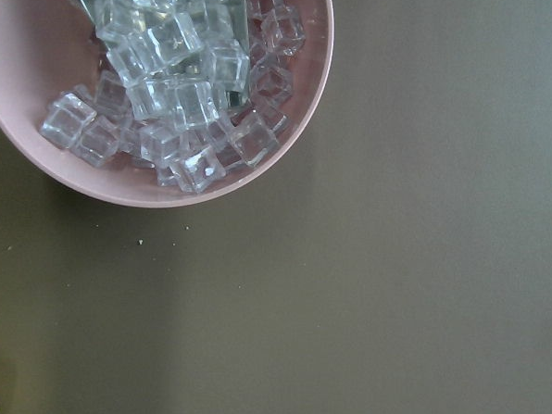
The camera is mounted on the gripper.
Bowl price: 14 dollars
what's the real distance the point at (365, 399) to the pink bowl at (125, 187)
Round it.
25 centimeters
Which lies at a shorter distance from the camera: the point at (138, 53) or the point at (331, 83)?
the point at (138, 53)
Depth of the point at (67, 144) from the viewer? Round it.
27 centimeters
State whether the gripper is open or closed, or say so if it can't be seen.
gripper not visible
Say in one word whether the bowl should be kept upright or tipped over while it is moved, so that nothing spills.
Upright
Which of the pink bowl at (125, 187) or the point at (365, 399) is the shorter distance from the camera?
the pink bowl at (125, 187)
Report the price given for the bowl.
The bowl's price is 14 dollars.
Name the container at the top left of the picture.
a pink bowl
